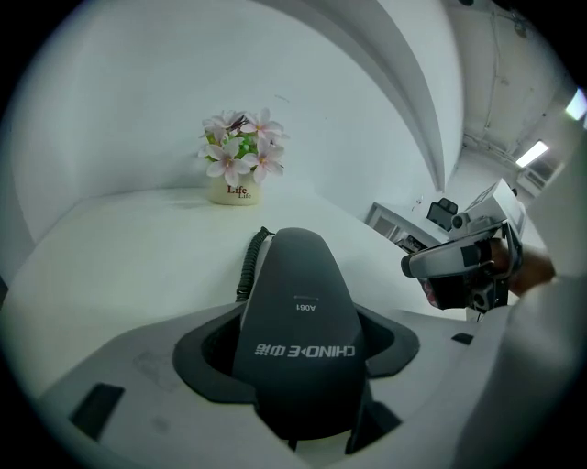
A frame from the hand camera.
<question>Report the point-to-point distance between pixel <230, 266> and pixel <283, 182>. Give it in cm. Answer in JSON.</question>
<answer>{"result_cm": 37.9}</answer>
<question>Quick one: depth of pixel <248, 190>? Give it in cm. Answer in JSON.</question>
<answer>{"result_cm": 27.9}</answer>
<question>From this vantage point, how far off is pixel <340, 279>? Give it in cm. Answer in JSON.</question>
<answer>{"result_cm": 10.5}</answer>
